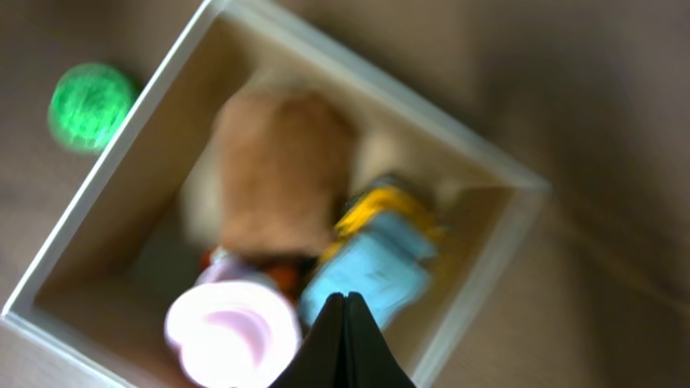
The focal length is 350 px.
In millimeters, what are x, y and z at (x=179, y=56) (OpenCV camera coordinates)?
(-75, -63, 161)

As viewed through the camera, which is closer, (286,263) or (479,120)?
(286,263)

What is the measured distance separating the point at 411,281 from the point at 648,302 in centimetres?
23.4

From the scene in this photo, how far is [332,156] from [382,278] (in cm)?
7.1

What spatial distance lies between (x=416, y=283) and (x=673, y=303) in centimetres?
25.1

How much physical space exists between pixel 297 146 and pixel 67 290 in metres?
0.15

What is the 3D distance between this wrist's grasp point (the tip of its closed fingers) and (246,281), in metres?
0.09

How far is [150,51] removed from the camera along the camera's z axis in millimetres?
259

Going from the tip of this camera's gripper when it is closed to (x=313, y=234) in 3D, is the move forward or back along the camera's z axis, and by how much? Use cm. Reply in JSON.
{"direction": "forward", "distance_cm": 9.8}

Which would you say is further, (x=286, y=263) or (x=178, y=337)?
(x=286, y=263)

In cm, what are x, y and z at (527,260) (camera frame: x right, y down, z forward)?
(14.7, 5.4, 27.5)

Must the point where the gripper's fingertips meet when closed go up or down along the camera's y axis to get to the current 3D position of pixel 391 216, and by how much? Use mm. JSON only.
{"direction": "up", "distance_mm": 21}

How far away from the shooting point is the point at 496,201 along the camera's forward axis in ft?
0.66

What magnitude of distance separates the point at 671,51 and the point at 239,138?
1.137 ft

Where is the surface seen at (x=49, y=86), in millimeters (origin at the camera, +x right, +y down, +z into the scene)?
(-215, -78, 254)

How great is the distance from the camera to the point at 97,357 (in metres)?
0.17

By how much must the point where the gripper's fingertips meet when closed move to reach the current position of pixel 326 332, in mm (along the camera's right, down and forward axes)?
(-3, -7, -25)

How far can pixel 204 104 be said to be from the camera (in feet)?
0.69

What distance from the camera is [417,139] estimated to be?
0.21m

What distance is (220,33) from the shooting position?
0.579 ft

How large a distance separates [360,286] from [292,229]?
0.162 ft

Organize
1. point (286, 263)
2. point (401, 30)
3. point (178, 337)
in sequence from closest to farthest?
point (178, 337) < point (286, 263) < point (401, 30)

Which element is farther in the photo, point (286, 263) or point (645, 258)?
point (645, 258)

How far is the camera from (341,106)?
0.677 ft

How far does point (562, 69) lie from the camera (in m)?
0.28

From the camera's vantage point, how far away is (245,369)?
167 mm

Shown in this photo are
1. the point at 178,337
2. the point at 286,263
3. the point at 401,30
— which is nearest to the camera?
the point at 178,337
